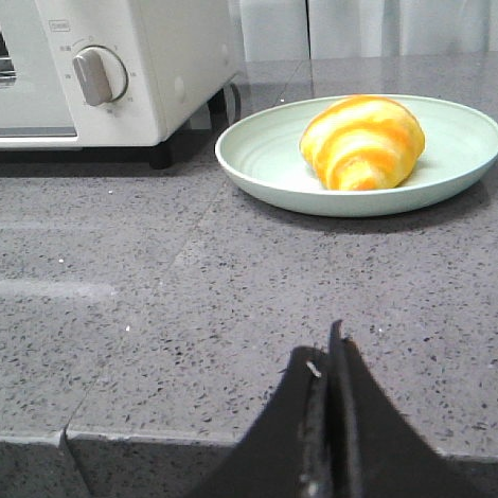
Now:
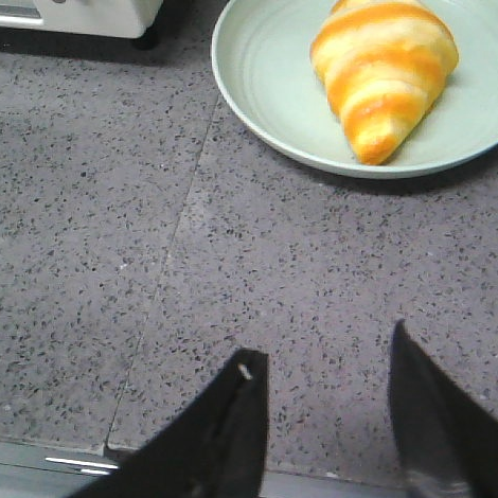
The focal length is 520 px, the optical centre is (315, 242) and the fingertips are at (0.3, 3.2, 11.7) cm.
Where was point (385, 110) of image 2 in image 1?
[364, 159]
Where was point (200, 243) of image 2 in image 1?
[193, 273]
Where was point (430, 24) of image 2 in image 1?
[397, 107]
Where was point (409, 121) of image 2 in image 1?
[387, 173]
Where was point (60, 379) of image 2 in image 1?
[28, 379]
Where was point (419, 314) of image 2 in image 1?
[412, 308]
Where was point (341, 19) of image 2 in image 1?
[324, 112]
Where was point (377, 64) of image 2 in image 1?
[354, 131]
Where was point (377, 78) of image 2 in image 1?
[355, 140]
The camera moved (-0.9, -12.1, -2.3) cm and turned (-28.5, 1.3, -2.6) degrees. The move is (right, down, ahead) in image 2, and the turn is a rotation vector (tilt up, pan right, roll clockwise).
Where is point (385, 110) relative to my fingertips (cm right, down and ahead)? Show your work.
Match in image 1: (364, 159)
Lens distortion: small
With the camera's turn undone = (364, 159) rotated by (28.5, -1.3, 2.6) degrees = (374, -154)
Parallax in y = -154 - 110 = -264 px
Pixels from centre = -154 - 242 = -396 px
Depth = (focal length · move down - pixels from centre · move ahead) / parallax = (520 · (-12.1) - (-396) · (-2.3)) / (-264) = (-6292 - 910.8) / (-264) = -7202.8 / (-264) = 27.3 cm
Right of the camera = (x - centre x) · depth / focal length = (385 - 315) · 27.3 / 520 = 3.7 cm
Down from the camera = (y - centre y) · depth / focal length = (110 - 242) · 27.3 / 520 = -6.9 cm
Offset = (right, down, depth) - fingertips = (3.7, -6.9, 27.3) - (0.3, 3.2, 11.7) = (3.4, -10.1, 15.6) cm
Between the fingers? no
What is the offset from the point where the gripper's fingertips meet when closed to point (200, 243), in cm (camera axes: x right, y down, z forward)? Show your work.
Match in image 1: (193, 273)
Lens distortion: small
With the camera's turn undone = (193, 273) rotated by (28.5, -1.3, 2.6) degrees = (172, -9)
Parallax in y = -9 - 243 = -252 px
Pixels from centre = -9 - 242 = -251 px
Depth = (focal length · move down - pixels from centre · move ahead) / parallax = (520 · (-12.1) - (-251) · (-2.3)) / (-252) = (-6292 - 577.3) / (-252) = -6869.3 / (-252) = 27.3 cm
Right of the camera = (x - centre x) · depth / focal length = (200 - 315) · 27.3 / 520 = -6.0 cm
Down from the camera = (y - centre y) · depth / focal length = (243 - 242) · 27.3 / 520 = 0.1 cm
Offset = (right, down, depth) - fingertips = (-6.0, 0.1, 27.3) - (0.3, 3.2, 11.7) = (-6.3, -3.1, 15.6) cm
Between the fingers? no
